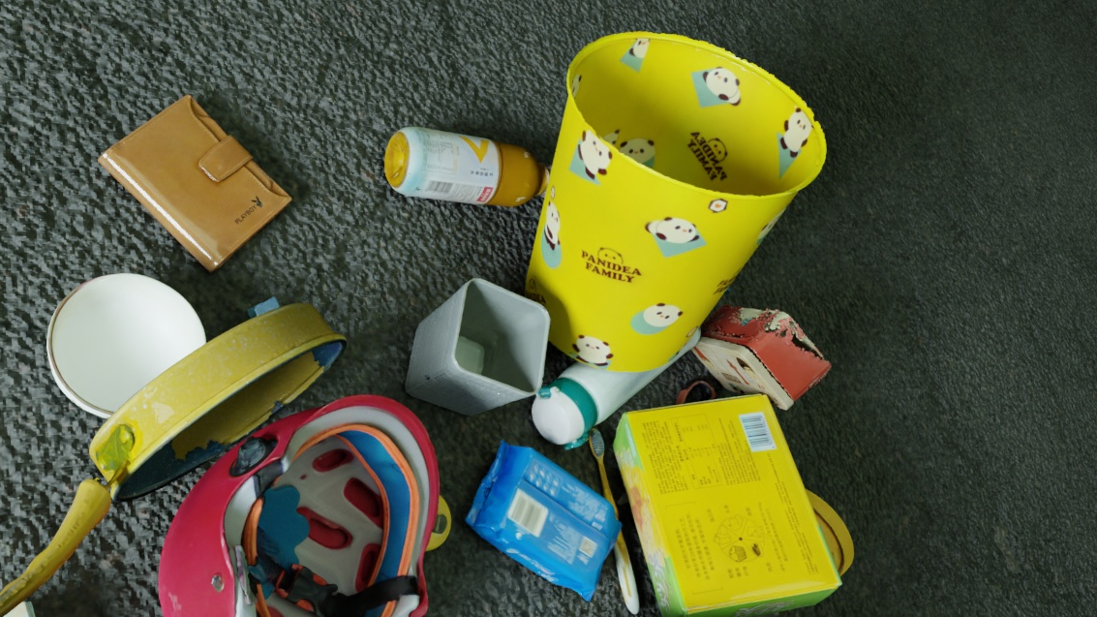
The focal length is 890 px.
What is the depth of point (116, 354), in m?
0.657
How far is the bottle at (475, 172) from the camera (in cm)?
91.6
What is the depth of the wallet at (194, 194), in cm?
78.0
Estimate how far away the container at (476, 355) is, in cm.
82.0
